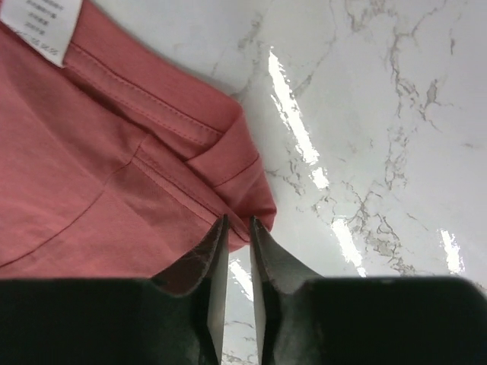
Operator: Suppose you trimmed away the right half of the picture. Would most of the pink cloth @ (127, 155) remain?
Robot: yes
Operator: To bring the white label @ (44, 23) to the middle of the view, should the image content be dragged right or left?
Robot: right
